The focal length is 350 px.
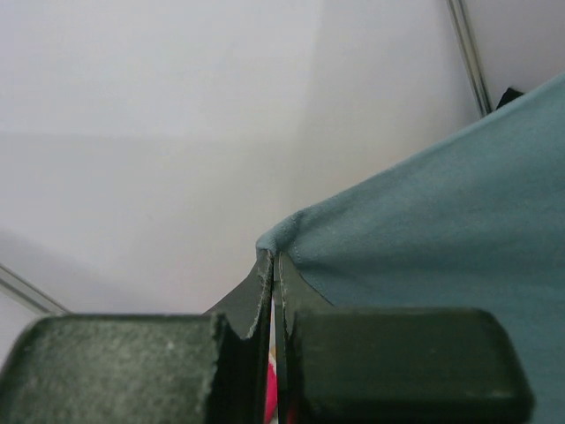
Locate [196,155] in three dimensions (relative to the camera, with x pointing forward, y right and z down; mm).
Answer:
(745, -187, -127)

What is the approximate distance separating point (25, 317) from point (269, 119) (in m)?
0.646

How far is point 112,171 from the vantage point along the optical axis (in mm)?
686

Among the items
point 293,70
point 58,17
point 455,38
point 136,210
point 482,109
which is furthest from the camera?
point 482,109

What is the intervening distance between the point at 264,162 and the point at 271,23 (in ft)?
0.974

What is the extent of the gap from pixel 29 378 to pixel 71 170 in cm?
74.0

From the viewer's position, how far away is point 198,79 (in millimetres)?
707

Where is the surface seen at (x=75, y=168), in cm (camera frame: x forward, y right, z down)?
(65.7, -39.7, -8.7)

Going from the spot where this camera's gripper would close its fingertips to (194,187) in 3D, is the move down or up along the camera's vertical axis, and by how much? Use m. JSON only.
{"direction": "up", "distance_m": 0.076}

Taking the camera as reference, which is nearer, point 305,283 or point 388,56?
point 305,283

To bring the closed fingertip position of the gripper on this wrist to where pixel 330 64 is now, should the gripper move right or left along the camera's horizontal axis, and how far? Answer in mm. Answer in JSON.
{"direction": "right", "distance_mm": 115}

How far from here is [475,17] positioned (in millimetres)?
891

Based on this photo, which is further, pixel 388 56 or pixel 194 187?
pixel 388 56

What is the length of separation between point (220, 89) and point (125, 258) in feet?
1.354

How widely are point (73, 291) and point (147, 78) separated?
46.2 centimetres

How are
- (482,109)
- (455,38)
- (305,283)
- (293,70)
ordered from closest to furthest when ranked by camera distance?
1. (305,283)
2. (293,70)
3. (455,38)
4. (482,109)

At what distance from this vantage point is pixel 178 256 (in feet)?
2.590

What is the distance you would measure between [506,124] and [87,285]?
780mm

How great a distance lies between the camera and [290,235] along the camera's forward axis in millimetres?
153

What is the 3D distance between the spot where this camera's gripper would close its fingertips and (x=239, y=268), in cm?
73.3

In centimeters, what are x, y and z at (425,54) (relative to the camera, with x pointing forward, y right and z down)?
(92.1, 38.0, -42.8)

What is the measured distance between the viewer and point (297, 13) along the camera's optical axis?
751 millimetres

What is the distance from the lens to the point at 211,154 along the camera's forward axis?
2.488 feet

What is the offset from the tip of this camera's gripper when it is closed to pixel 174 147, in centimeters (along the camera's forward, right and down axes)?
(57.4, -22.5, -15.6)

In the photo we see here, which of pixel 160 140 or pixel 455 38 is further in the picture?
pixel 455 38

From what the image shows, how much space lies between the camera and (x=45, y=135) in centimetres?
62.4

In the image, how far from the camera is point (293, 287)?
10.0 cm
